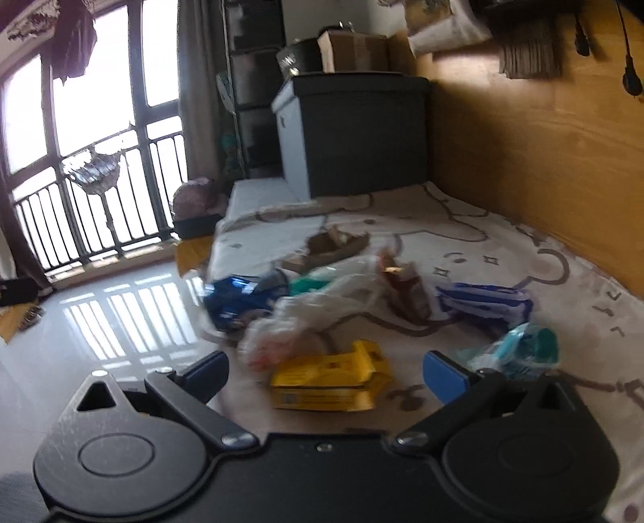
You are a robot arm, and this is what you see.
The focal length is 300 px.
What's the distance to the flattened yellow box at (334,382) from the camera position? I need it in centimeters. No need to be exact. Somewhere near 24 centimeters.
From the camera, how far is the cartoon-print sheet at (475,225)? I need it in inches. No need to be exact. The depth is 23 inches.
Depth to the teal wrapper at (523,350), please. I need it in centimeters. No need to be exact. Roughly 20 centimeters.
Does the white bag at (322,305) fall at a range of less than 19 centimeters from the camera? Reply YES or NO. NO
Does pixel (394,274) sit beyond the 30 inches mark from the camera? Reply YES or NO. NO
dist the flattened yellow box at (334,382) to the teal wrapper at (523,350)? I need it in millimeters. Around 160 millimeters.
